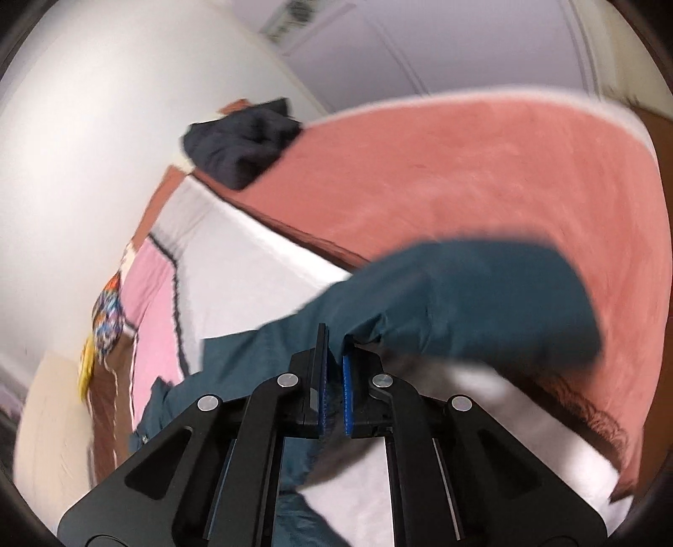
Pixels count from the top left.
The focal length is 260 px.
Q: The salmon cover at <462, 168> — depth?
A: 11.3 in.
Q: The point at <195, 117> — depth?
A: 46.2 in.
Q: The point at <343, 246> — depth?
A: 13.7 in.
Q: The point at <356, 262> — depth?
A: 12.4 in.
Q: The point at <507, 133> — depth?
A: 10.5 in.
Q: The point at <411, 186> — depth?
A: 12.9 in.
